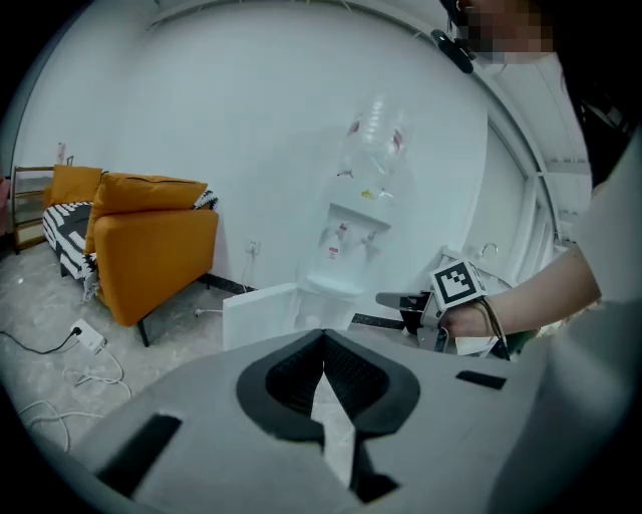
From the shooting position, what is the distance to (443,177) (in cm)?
83.7

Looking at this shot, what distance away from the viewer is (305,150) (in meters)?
0.756

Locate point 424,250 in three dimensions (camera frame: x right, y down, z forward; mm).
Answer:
(759, -49, 982)

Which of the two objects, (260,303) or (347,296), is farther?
(347,296)

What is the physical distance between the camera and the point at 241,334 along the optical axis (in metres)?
0.448

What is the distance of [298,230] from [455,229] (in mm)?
1201

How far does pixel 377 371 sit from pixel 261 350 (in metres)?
0.064

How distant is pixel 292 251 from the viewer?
92.2 centimetres

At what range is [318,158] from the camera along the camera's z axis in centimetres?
77.5

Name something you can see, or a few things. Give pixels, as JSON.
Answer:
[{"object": "white water dispenser", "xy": [355, 230]}, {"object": "orange sofa", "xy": [149, 241]}]

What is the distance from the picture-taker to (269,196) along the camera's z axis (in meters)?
0.819

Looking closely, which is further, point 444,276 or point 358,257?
point 358,257

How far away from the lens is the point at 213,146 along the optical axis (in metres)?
0.694

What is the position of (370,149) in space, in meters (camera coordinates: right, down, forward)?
(0.189, -0.414, 0.492)

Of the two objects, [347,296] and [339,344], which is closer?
[339,344]

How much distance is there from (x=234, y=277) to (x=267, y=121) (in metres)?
1.017

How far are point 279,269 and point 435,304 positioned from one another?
87.6cm

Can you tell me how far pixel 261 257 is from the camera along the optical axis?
922mm
